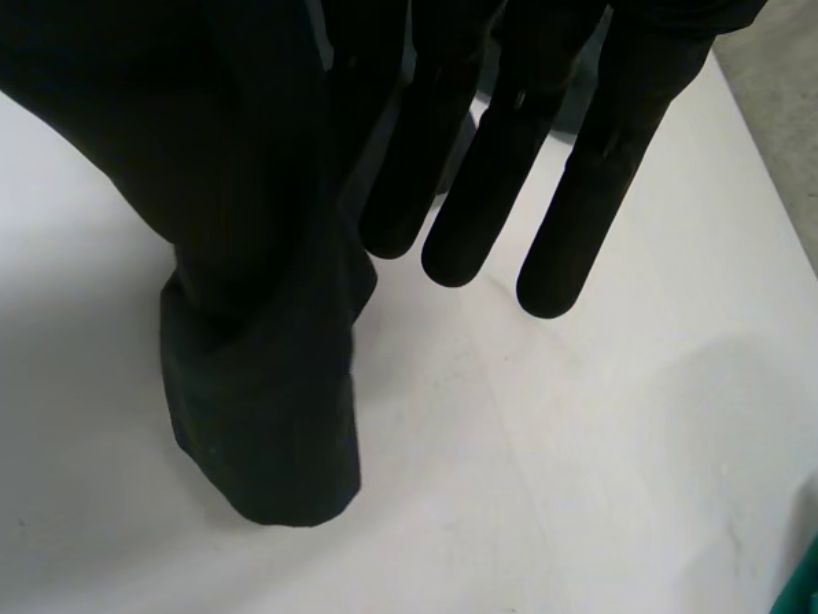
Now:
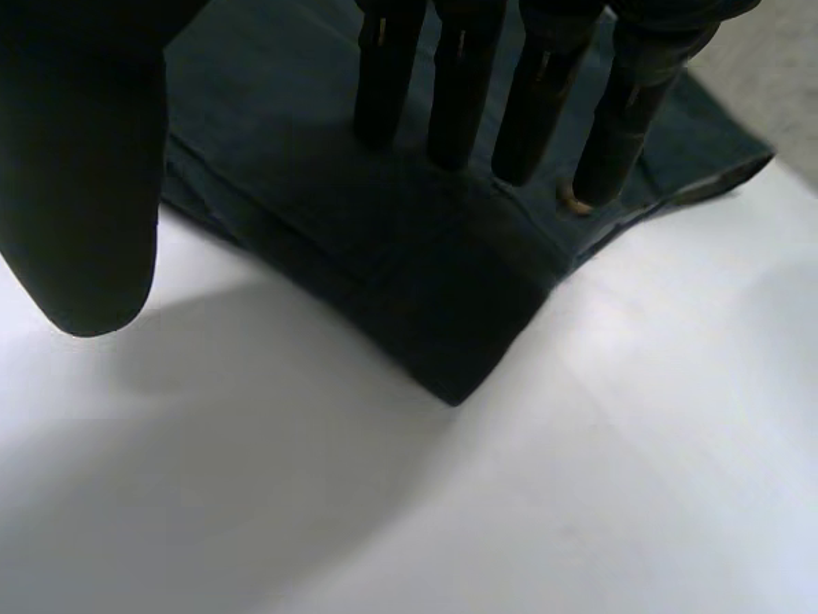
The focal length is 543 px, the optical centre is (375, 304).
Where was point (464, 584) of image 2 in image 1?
[373, 545]
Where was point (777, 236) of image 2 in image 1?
[743, 307]
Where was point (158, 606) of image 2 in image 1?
[192, 522]
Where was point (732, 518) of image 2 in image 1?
[575, 538]
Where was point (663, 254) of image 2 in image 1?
[625, 315]
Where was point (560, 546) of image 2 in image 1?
[444, 533]
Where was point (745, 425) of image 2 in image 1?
[621, 472]
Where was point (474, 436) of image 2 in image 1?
[412, 448]
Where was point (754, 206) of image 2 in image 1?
[737, 273]
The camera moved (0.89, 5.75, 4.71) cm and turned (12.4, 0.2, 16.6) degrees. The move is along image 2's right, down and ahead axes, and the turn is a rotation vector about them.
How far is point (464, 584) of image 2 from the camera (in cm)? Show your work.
Same point in image 1: (373, 545)
Lens distortion: small
With the camera's turn undone = (373, 545) rotated by (-12.4, -0.2, -16.6) degrees = (467, 690)
Shift in y = 690 − 584 = 106 px
Pixels from centre = 690 − 304 = 386 px
Depth = (focal length × move down − pixels from centre × move ahead) ÷ shift = (543 × 5.75 − 386 × 4.71) ÷ 106 = (3122.25 − 1818.06) ÷ 106 = 1304.19 ÷ 106 = 12.3 cm
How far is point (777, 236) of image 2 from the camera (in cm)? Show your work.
Same point in image 1: (743, 307)
Lens distortion: small
With the camera's turn undone = (743, 307) rotated by (-12.4, -0.2, -16.6) degrees = (744, 318)
Shift in y = 318 − 236 = 82 px
Pixels from centre = 318 − 304 = 14 px
Depth = (focal length × move down − pixels from centre × move ahead) ÷ shift = (543 × 5.75 − 14 × 4.71) ÷ 82 = (3122.25 − 65.94) ÷ 82 = 3056.31 ÷ 82 = 37.3 cm
